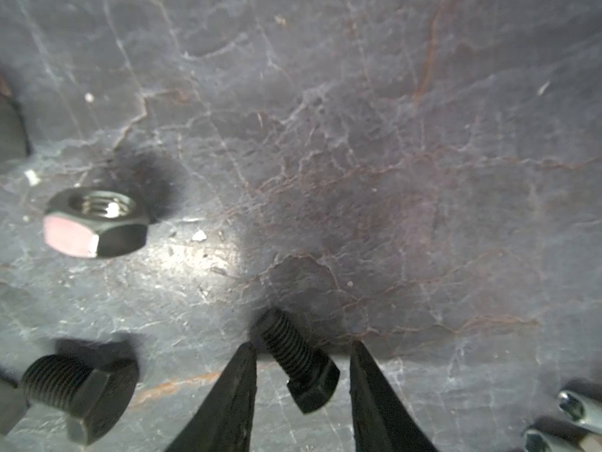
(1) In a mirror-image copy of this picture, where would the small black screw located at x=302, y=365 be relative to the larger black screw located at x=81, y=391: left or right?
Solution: Left.
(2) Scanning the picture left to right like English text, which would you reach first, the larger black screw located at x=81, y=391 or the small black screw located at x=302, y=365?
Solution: The larger black screw.
